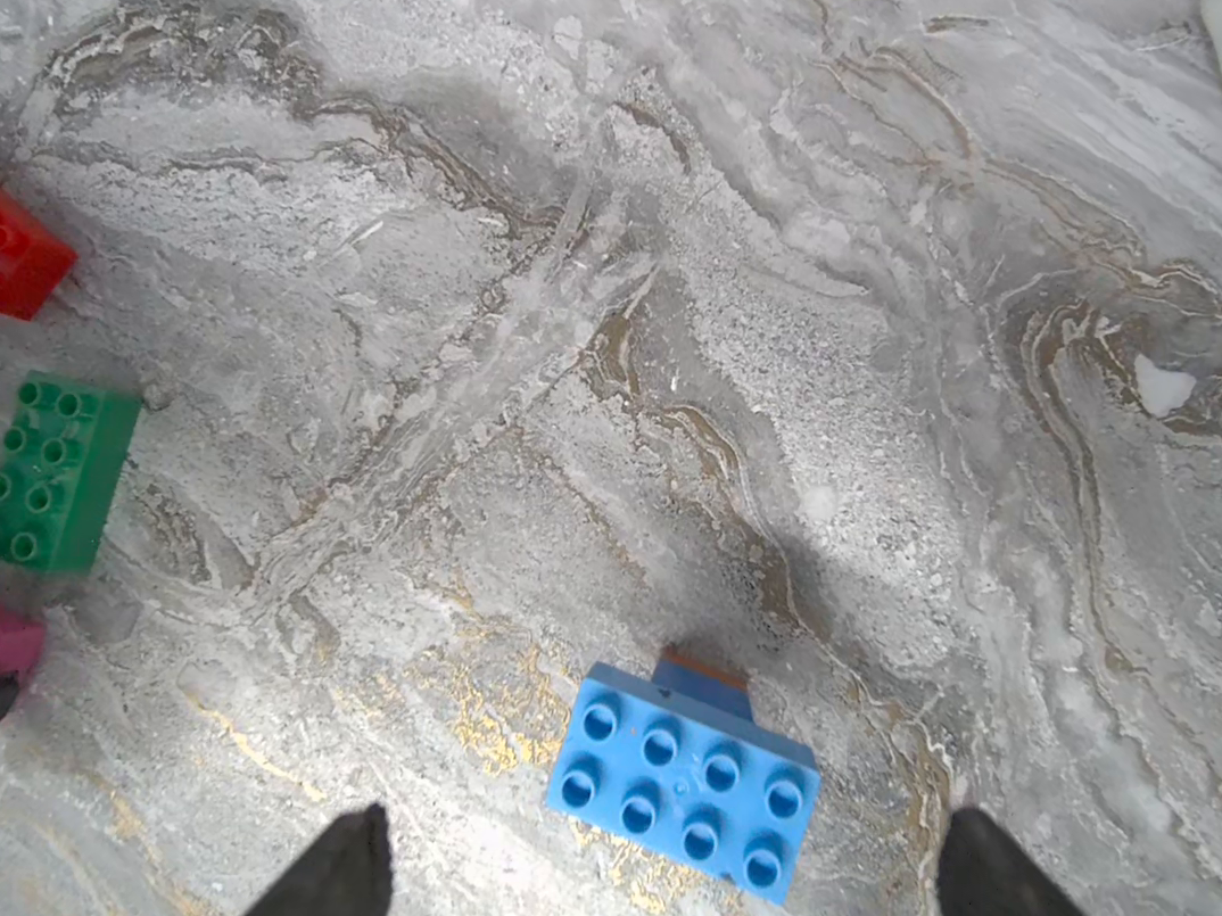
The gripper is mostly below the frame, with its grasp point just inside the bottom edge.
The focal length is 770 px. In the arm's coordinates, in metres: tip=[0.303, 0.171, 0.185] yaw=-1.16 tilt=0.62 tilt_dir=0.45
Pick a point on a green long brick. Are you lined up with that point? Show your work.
Green long brick: pixel (65, 445)
Going straight down, the gripper lands at: (681, 701)
Gap right in the picture ≈ -0.216 m
Gap up in the picture ≈ 0.068 m
Picture right, in the arm's axes = (cos(yaw), sin(yaw)) = (cos(-1.16), sin(-1.16)) = (0.399, -0.917)
Picture up, in the arm's axes = (-sin(yaw), cos(yaw)) = (0.917, 0.399)
Move = gap right × picture right + gap up × picture up = -0.216 × (0.399, -0.917) + 0.068 × (0.917, 0.399) = (-0.024, 0.225) m
Target = tip + move = (0.303, 0.171) + (-0.024, 0.225) = (0.279, 0.396) m
Distance to move = √((-0.024)² + 0.225²) = 0.226 m
Lined up (within 0.02 m)? 0.226 ≥ 0.02, so no
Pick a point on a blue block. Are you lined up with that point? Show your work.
Blue block: pixel (671, 772)
Going straight down, the gripper lands at: (681, 701)
Gap right in the picture ≈ -0.002 m
Gap up in the picture ≈ -0.015 m
Picture right, in the arm's axes = (cos(yaw), sin(yaw)) = (cos(-1.16), sin(-1.16)) = (0.399, -0.917)
Picture up, in the arm's axes = (-sin(yaw), cos(yaw)) = (0.917, 0.399)
Move = gap right × picture right + gap up × picture up = -0.002 × (0.399, -0.917) + (-0.015) × (0.917, 0.399) = (-0.015, -0.004) m
Target = tip + move = (0.303, 0.171) + (-0.015, -0.004) = (0.288, 0.167) m
Distance to move = √((-0.015)² + (-0.004)²) = 0.016 m
Lined up (within 0.02 m)? 0.016 < 0.02, so yes
